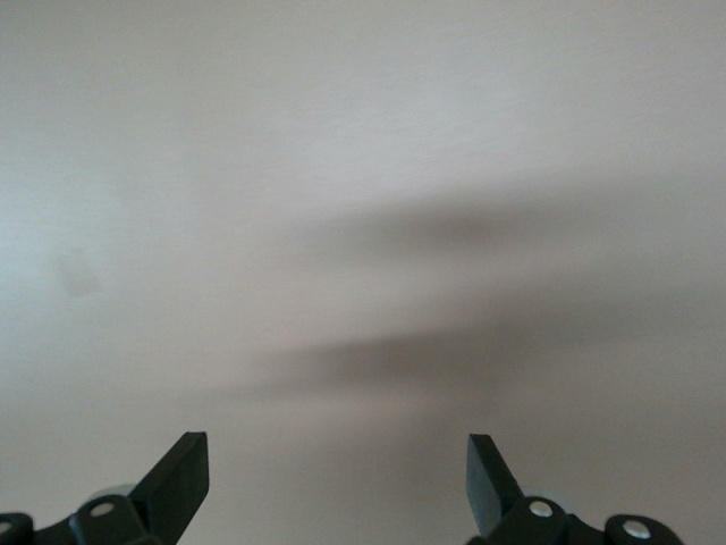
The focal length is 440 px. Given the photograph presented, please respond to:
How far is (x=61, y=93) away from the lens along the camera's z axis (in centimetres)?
25.7

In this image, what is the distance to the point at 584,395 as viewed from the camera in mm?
247

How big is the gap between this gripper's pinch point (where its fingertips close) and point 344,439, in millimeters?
122

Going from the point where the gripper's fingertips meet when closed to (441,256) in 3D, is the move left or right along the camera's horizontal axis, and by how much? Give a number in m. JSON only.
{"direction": "right", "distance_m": 0.052}

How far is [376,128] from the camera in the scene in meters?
0.232

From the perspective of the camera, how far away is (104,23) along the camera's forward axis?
243 mm

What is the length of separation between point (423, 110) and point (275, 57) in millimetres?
84

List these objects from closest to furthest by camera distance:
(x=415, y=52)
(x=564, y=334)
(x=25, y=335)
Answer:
(x=415, y=52) → (x=564, y=334) → (x=25, y=335)

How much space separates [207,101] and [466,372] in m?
0.213

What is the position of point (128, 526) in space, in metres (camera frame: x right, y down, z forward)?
(-0.054, 0.056, 0.099)

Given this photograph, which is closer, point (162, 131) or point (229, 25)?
point (229, 25)

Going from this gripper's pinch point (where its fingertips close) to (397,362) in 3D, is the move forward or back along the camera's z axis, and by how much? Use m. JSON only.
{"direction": "forward", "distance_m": 0.097}

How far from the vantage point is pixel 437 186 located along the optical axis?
0.234 m

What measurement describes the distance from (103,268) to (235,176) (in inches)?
4.39

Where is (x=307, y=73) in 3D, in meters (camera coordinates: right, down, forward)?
(-0.031, -0.108, 0.231)

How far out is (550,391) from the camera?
0.250 metres

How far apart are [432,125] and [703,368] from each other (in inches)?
7.62

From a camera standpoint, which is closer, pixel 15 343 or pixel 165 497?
pixel 165 497

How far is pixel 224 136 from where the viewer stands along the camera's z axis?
24.7 centimetres

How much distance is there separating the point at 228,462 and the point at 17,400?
0.543 feet

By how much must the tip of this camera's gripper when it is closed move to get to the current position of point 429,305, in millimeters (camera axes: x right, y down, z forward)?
(46, -46, 86)

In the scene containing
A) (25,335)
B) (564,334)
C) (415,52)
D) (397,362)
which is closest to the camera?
(415,52)

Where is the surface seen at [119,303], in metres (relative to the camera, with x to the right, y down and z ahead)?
(-0.161, 0.017, 0.285)

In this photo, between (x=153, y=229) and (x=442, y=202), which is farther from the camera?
(x=153, y=229)

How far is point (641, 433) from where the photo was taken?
0.809 feet

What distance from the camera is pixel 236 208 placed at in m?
0.256

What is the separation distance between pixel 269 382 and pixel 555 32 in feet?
0.815
